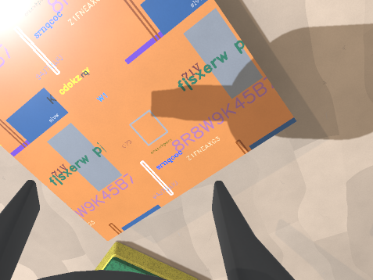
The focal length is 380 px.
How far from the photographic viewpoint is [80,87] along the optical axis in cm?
23.0

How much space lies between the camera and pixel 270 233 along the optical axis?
0.333 meters

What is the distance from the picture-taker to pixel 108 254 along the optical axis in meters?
0.325

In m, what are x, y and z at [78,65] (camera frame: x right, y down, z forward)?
(-0.065, -0.045, 0.223)

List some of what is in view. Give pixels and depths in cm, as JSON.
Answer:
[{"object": "book", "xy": [81, 62], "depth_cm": 22.3}]

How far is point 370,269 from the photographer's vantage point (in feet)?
1.175

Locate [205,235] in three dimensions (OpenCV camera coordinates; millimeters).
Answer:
(17, 84, 330)

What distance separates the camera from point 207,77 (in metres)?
0.232

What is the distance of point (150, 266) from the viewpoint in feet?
1.070

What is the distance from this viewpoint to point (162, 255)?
0.338m

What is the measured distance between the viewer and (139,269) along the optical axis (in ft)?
1.033
